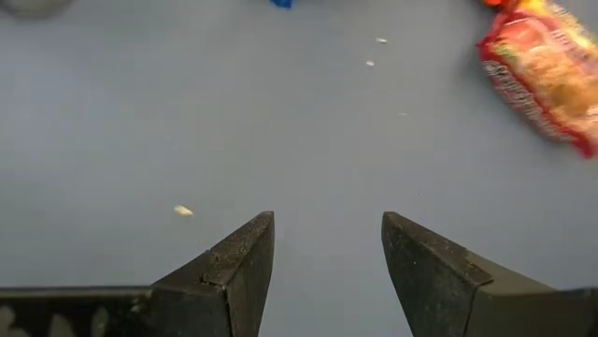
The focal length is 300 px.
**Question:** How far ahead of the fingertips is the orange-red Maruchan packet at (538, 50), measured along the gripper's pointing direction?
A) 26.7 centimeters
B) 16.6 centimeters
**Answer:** B

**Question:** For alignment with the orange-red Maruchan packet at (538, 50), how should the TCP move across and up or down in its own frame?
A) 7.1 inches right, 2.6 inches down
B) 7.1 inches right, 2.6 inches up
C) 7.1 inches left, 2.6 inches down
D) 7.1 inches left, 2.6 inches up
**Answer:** B

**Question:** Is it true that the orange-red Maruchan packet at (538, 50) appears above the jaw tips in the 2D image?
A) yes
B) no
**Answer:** A

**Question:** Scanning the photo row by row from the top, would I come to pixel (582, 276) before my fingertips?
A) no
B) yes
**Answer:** A

